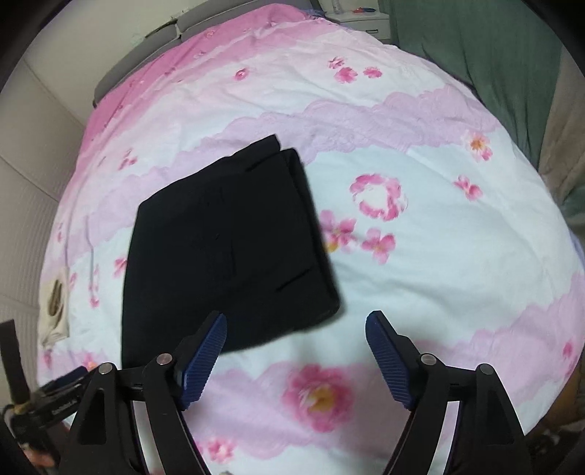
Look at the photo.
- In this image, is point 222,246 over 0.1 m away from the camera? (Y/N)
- Y.
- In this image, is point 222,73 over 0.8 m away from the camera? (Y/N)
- N.
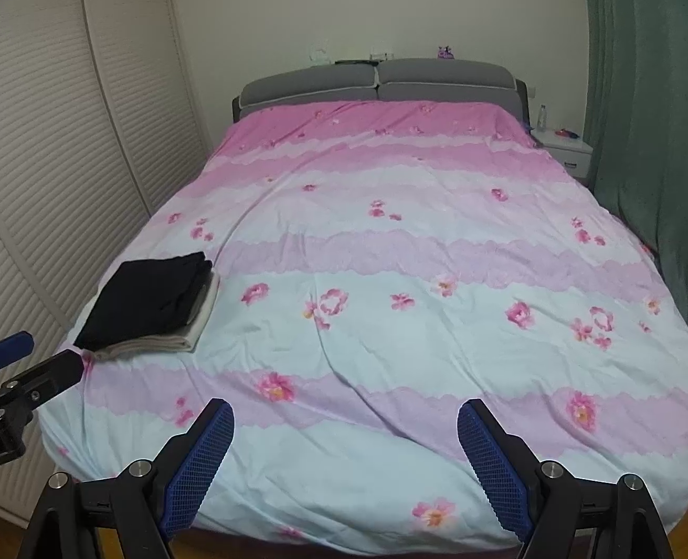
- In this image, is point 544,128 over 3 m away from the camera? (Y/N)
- N.
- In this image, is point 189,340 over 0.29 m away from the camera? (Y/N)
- Y.
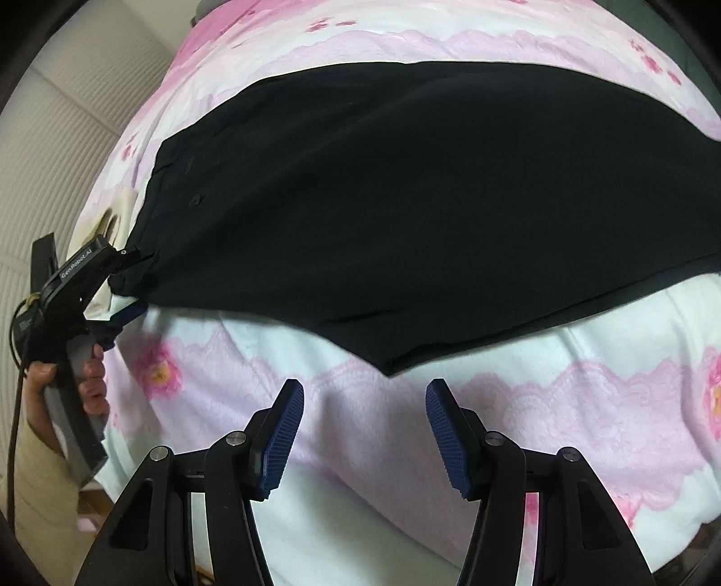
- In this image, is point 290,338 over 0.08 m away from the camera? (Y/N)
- Y.
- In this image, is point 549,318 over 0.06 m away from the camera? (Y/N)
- Y.
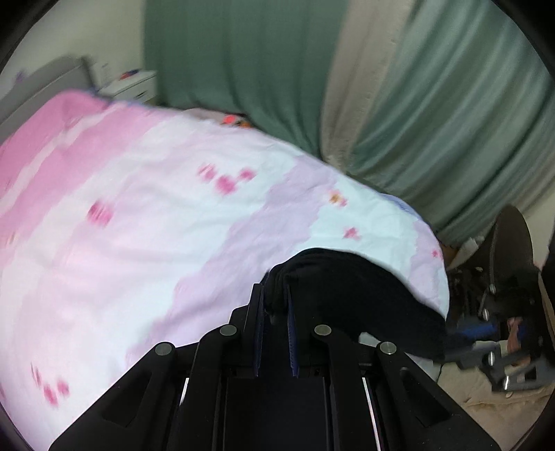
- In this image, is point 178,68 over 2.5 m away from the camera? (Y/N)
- N.
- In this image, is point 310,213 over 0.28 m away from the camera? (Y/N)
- Y.
